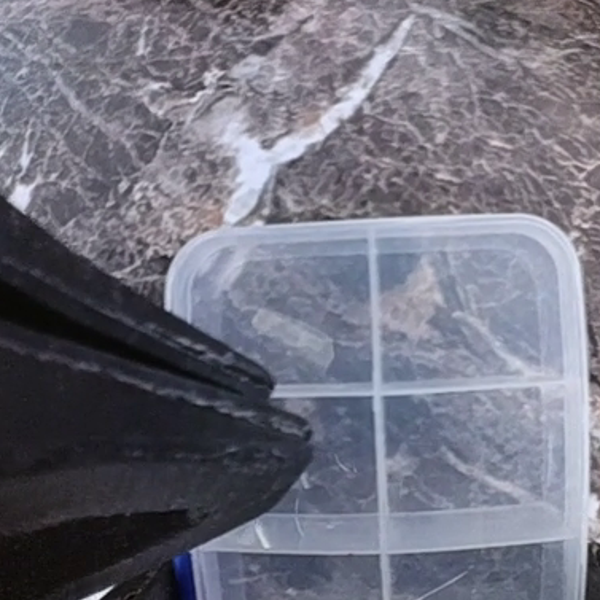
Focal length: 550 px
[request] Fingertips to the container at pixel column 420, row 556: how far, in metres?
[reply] about 0.009 metres
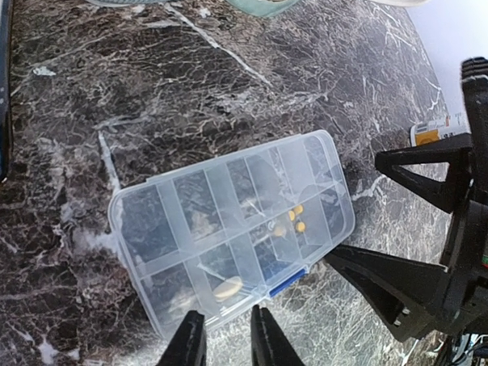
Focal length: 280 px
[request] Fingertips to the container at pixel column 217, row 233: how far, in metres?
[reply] about 0.046 metres
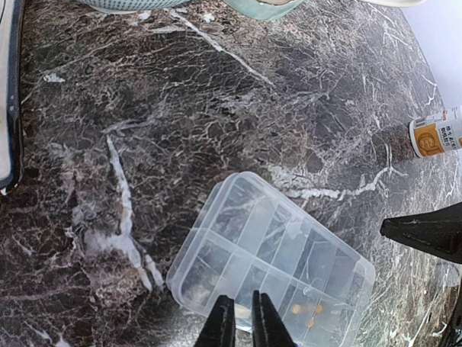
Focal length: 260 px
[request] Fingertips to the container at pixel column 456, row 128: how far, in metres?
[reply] about 0.286 metres
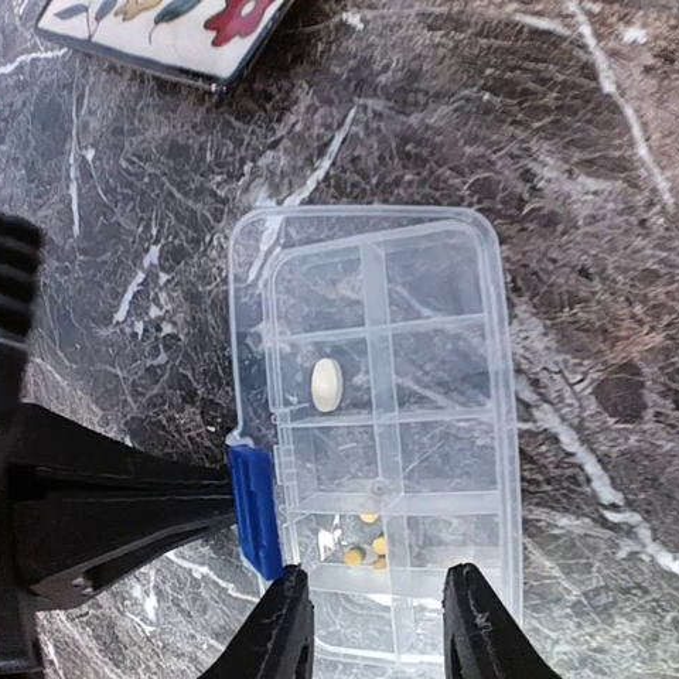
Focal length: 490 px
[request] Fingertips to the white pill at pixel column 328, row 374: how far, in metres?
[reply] about 0.073 metres
